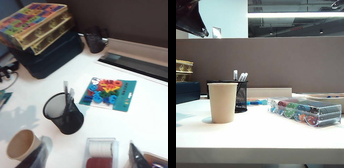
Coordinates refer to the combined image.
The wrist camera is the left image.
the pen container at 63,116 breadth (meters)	0.077
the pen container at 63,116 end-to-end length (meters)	0.127
